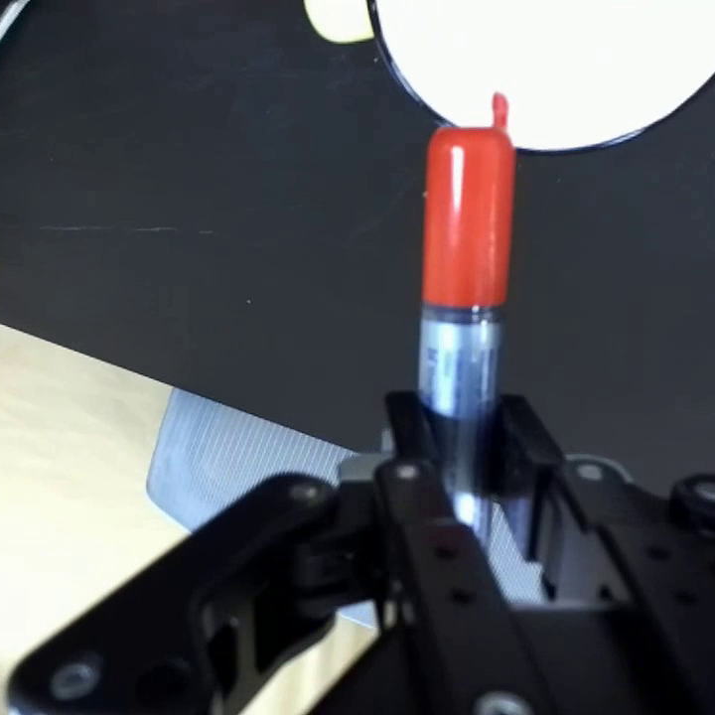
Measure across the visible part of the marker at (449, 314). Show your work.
Actual size ~ 1.6 cm
Opposite edges: (422, 313), (500, 318)
Apparent size = sqrt((500 - 422)**2 + (318 - 313)**2) = 78 px
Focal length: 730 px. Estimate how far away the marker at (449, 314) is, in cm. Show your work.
Depth = focal length * actual size / apparent size = 730 * 1.6 / 78 = 15.0 cm
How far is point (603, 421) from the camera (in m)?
0.454
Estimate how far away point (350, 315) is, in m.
0.445
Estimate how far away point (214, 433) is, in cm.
60.8
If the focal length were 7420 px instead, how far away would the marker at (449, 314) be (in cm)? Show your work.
Depth = focal length * actual size / apparent size = 7420 * 1.6 / 78 = 152.2 cm
